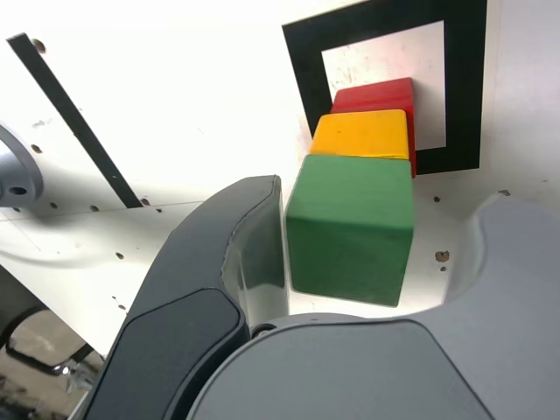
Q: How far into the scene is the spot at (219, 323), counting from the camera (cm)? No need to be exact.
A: Roughly 7 cm.
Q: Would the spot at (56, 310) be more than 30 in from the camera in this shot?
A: no
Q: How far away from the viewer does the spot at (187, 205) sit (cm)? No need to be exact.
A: Roughly 29 cm from the viewpoint.
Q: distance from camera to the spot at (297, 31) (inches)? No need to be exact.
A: Roughly 7 in.
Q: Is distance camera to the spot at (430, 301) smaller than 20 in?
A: yes
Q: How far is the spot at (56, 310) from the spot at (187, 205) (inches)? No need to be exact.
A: Best guess: 15 in.
